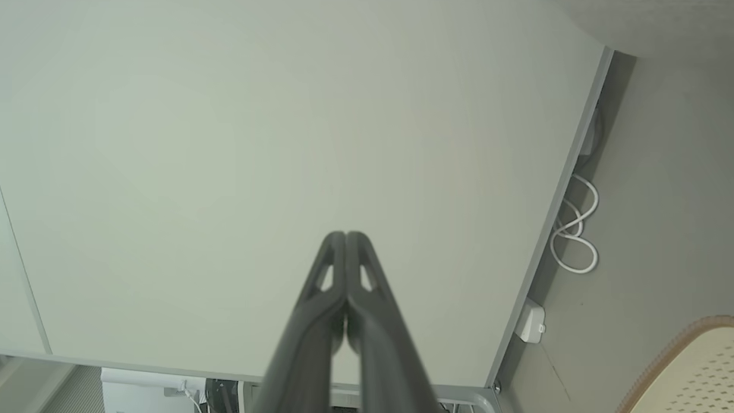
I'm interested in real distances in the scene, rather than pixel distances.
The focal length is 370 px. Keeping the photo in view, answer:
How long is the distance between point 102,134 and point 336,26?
486 mm

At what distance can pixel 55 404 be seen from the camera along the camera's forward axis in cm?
229.7

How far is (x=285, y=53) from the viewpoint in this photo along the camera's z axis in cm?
64.7

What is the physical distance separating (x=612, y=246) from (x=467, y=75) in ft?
1.37

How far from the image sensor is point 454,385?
3.277 feet

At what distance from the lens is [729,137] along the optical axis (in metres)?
0.51

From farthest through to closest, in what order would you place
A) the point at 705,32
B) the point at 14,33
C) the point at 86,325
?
the point at 86,325
the point at 14,33
the point at 705,32

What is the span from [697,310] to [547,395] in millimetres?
444

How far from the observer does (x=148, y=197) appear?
0.74 metres

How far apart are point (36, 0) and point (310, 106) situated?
1.609 feet

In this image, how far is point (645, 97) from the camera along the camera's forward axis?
661 millimetres

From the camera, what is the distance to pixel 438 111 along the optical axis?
699 mm

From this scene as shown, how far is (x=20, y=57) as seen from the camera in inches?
24.37

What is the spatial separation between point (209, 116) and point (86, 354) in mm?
748

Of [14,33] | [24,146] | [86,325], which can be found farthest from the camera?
[86,325]

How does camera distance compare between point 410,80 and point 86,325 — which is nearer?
point 410,80

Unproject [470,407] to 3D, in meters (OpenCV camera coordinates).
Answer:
(0.355, 0.686, 1.248)

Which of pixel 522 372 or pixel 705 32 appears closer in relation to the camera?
pixel 705 32

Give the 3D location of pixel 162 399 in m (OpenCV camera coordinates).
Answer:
(-0.633, 0.597, 1.079)

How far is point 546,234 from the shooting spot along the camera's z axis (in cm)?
81.2

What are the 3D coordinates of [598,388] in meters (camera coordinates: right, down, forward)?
(0.440, 0.345, 0.696)

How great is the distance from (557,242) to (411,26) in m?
0.59

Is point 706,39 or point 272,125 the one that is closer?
point 706,39
